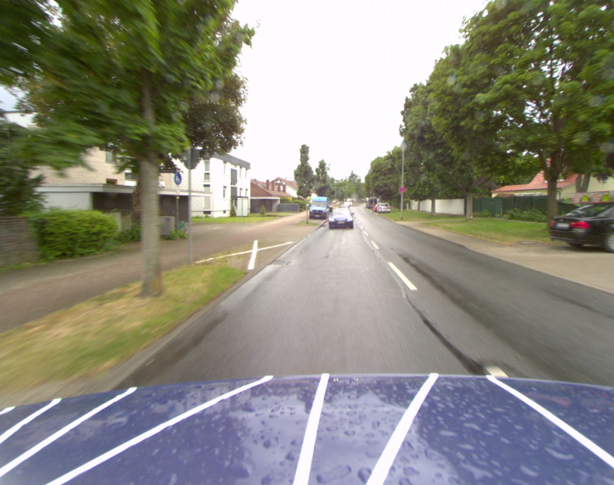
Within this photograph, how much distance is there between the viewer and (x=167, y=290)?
6.47 metres

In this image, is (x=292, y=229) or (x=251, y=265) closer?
(x=251, y=265)

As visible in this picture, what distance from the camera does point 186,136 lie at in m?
13.6

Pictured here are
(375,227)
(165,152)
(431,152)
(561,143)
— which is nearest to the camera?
(165,152)

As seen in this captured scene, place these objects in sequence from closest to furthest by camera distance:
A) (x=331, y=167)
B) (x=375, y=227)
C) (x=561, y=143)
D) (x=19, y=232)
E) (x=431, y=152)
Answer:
(x=19, y=232), (x=561, y=143), (x=431, y=152), (x=375, y=227), (x=331, y=167)

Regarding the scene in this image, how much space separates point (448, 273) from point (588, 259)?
15.2ft

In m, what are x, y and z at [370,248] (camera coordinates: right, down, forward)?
(2.70, 0.21, 13.44)

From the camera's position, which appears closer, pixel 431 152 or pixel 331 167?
pixel 431 152

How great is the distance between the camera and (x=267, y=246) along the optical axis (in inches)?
550

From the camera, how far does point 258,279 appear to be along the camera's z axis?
795cm

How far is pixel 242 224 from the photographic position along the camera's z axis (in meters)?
26.3

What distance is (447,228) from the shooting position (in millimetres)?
21377

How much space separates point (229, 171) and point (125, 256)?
1107 inches

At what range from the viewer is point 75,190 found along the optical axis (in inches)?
642

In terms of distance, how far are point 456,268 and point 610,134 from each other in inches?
241

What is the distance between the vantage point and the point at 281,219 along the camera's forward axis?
3382 cm

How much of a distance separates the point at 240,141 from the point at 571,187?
41.8 m

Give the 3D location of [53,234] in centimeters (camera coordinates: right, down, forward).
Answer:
(-661, -27, 888)

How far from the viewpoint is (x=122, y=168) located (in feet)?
17.8

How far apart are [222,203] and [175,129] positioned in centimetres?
3081

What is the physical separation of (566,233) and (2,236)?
582 inches

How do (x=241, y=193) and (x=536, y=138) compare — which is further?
(x=241, y=193)

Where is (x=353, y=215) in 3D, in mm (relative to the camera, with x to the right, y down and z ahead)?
(3921, -2259, 26238)
